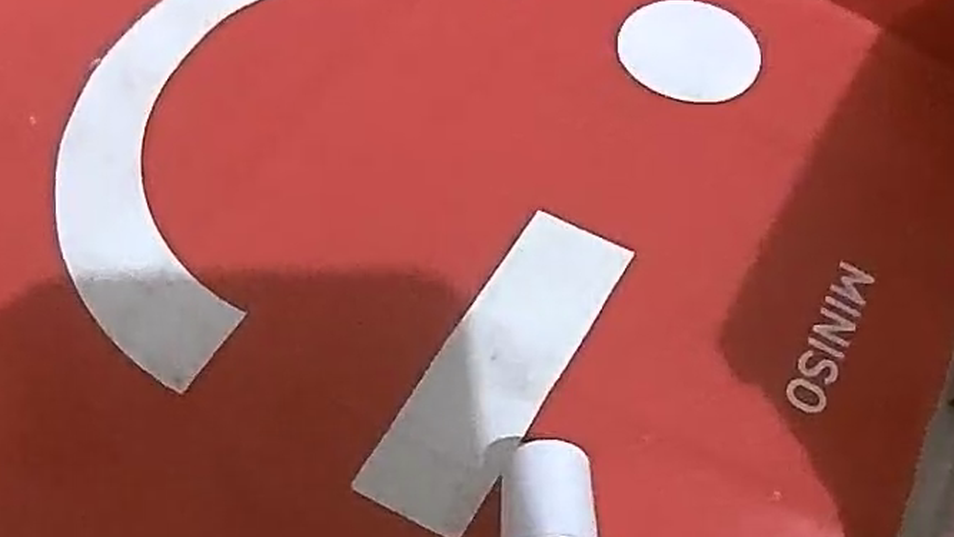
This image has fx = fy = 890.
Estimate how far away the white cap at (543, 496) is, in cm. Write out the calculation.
Physical size ≈ 1.3 cm
Edges: (503, 498), (593, 494)
Size in the image = √((593 − 503)² + (498 − 494)²) = 90 px
Distance from the camera = focal length × physical size / size in the image = 890 × 1.3 / 90 = 12.9 cm
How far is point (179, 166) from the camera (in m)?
0.17
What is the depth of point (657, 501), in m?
0.14
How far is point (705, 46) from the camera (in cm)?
18.7
